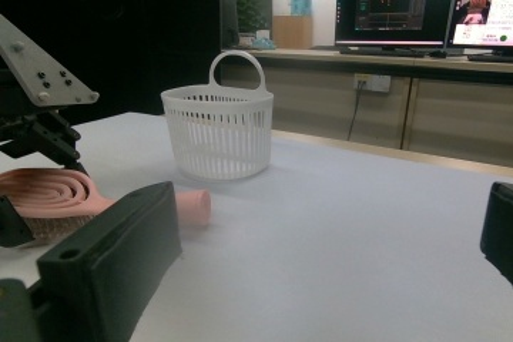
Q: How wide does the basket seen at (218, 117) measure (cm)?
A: 12.3 centimetres
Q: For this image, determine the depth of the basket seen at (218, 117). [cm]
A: 33.0 centimetres
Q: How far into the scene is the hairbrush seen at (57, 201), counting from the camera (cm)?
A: 25.8 centimetres
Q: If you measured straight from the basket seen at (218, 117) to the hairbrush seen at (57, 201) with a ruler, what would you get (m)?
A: 0.161 metres
